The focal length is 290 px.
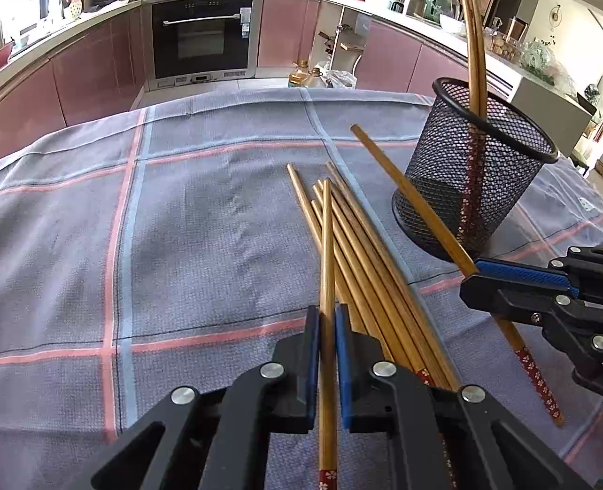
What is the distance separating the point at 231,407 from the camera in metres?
0.064

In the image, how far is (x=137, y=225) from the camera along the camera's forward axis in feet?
0.535

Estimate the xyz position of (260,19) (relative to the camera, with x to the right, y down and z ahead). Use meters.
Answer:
(-0.339, -1.648, 1.639)

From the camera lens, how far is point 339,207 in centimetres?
18.8

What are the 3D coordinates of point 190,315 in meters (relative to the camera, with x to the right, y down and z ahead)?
(-0.056, 0.035, 0.134)

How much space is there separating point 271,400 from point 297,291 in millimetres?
83

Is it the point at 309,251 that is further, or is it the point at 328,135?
the point at 328,135

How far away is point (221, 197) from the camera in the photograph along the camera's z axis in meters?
0.186

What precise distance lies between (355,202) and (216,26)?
7.228ft

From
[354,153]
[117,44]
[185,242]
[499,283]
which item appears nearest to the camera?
[499,283]

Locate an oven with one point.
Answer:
(204,37)

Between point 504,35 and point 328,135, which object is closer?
point 328,135

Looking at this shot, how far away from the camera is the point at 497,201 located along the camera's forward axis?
0.136 meters

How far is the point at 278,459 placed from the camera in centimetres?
9.8

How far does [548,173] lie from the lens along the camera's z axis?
0.288 m

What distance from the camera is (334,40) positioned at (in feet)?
4.732

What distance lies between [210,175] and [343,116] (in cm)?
15.2

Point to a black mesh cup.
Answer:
(469, 171)

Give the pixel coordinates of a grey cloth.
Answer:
(182, 242)

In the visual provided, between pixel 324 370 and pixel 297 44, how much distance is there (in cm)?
242.2
